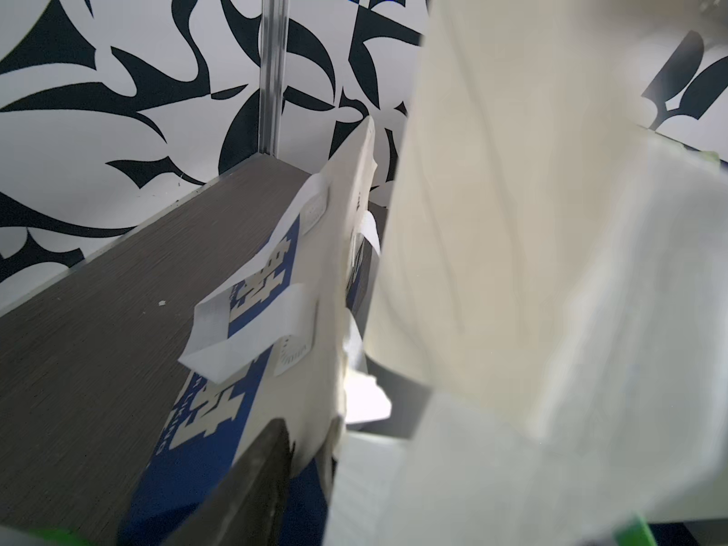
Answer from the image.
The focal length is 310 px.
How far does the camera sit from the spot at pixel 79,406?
287 millimeters
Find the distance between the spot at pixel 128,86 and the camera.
385 millimeters
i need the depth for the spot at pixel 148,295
377 millimeters
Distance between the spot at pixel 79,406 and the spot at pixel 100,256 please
188 millimeters
